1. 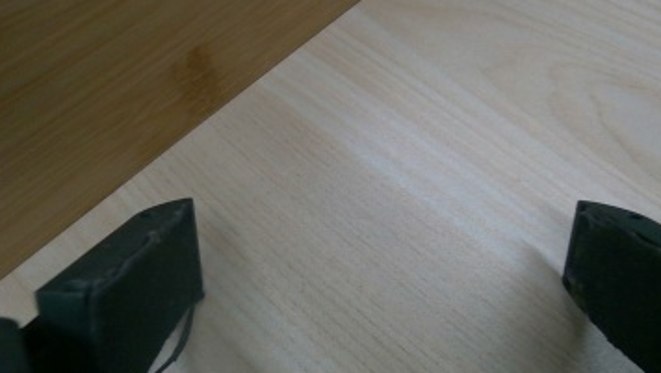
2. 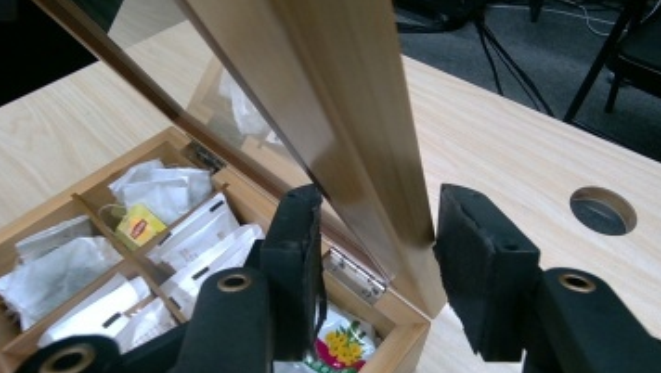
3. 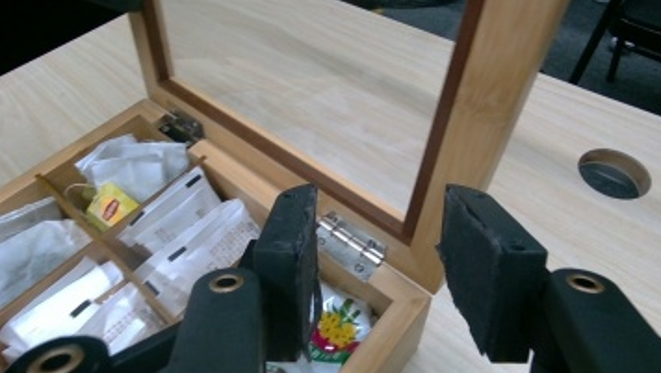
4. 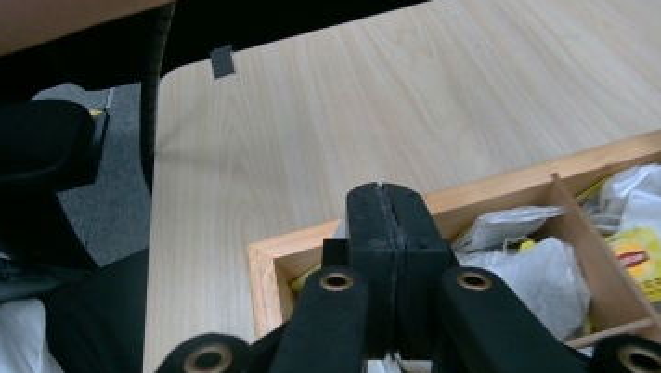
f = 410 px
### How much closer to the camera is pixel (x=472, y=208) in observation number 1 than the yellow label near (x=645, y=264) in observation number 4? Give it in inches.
2.4 inches

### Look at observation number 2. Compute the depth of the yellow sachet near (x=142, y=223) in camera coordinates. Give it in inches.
10.2 inches

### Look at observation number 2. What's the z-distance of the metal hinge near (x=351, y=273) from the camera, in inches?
8.5 inches

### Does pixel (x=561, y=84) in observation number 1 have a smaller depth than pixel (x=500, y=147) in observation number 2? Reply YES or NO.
YES

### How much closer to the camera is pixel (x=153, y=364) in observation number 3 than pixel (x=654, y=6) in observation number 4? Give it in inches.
11.7 inches

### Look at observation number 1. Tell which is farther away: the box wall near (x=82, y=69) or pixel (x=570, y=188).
pixel (x=570, y=188)

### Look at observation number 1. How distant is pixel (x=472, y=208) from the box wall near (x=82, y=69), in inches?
3.8 inches

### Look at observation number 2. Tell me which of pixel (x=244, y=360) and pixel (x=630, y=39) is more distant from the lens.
pixel (x=630, y=39)

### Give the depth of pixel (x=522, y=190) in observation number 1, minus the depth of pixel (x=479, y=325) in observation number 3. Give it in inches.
1.2 inches

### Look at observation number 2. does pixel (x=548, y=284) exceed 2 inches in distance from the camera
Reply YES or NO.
YES

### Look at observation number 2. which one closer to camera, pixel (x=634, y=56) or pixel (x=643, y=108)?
pixel (x=634, y=56)

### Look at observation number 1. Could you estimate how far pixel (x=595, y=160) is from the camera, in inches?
4.4 inches

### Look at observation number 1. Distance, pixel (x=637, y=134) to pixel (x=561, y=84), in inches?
1.0 inches

